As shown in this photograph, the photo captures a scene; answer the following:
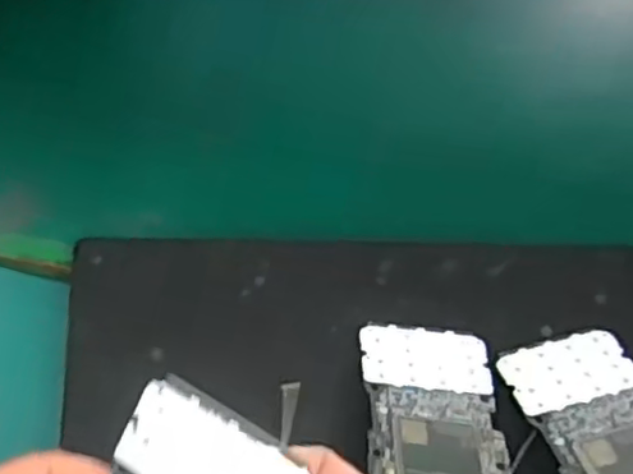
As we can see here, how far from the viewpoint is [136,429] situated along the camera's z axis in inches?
10.52

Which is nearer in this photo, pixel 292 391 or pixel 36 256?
pixel 292 391

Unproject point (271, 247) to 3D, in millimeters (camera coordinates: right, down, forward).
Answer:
(-28, 6, 452)

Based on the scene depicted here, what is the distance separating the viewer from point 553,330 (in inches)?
18.25

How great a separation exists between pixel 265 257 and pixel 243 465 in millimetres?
197

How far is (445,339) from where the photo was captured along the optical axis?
1.466 feet

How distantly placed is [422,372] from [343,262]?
0.072 metres

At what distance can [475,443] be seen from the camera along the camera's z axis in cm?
40.7

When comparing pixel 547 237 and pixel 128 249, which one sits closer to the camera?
pixel 128 249

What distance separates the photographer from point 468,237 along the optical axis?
0.468 meters

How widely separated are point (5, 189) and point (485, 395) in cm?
30.1

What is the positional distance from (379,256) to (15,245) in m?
0.212

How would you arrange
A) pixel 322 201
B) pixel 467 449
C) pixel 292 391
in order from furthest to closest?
pixel 322 201
pixel 467 449
pixel 292 391

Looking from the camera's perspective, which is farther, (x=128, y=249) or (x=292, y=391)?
(x=128, y=249)

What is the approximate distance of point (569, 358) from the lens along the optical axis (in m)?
0.455

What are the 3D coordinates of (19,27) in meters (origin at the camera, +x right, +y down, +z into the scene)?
(-0.208, -0.148, 0.502)

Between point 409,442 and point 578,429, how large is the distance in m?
0.088

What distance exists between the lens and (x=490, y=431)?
418 millimetres

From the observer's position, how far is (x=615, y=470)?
0.415 meters

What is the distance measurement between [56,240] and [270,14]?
220 millimetres

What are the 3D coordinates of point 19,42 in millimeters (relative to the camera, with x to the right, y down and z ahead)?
(-206, -136, 499)

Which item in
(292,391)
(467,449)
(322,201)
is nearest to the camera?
(292,391)

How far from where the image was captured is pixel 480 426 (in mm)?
418
